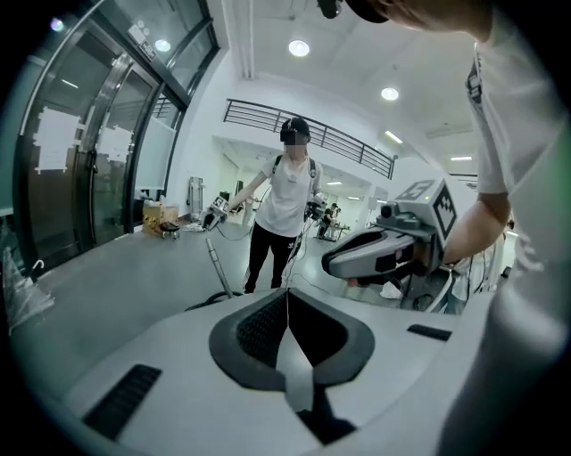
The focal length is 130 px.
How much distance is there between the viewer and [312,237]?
453.5 cm

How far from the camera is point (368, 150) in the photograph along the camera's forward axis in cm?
408.5

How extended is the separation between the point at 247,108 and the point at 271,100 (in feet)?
2.610

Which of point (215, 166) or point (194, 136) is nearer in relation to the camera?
point (194, 136)

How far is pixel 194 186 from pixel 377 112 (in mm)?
6348

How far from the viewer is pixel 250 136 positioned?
3.296 metres

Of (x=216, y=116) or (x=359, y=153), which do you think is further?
(x=359, y=153)

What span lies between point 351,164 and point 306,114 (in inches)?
85.20

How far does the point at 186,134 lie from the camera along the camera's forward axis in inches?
79.82

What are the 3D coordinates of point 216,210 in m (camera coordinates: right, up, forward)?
(-0.378, 0.079, 0.668)

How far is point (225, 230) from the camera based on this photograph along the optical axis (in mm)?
2991

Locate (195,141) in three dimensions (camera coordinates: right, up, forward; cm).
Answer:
(-205.3, 189.7, 239.2)

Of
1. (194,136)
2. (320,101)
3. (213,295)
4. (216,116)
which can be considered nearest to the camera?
(213,295)

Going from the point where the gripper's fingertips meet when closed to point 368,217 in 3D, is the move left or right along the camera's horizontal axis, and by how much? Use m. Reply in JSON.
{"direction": "right", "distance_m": 2.724}

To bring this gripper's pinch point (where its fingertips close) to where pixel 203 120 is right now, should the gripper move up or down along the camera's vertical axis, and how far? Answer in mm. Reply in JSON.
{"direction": "up", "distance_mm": 2484}

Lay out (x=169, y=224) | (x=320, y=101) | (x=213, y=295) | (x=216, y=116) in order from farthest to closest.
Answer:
(x=320, y=101) → (x=216, y=116) → (x=169, y=224) → (x=213, y=295)

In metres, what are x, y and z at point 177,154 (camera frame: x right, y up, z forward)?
(-2.222, 1.434, 2.084)

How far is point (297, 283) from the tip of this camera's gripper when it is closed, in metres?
1.752

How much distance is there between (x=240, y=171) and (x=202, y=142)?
4877mm

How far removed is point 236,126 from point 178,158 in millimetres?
1931

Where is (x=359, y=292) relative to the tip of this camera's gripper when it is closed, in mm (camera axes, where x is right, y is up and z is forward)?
(1053, -933, 1602)

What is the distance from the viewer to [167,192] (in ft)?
7.254

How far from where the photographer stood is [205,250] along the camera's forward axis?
1.846m

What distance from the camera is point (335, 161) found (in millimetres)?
3855

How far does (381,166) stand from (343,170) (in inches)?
74.40

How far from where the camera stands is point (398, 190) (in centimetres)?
396.0

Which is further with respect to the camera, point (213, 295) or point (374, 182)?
point (374, 182)
